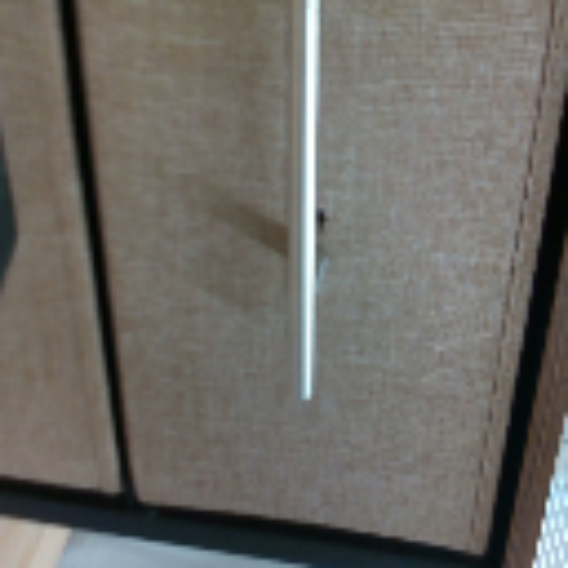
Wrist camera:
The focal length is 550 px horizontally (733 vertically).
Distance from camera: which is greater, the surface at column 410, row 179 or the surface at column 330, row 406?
surface at column 330, row 406
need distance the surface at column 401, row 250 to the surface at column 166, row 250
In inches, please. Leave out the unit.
4.4
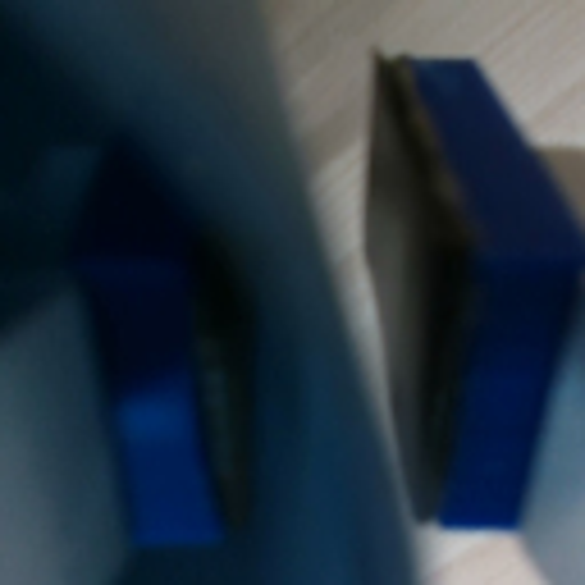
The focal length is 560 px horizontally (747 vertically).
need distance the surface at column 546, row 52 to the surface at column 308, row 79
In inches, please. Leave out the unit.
2.1
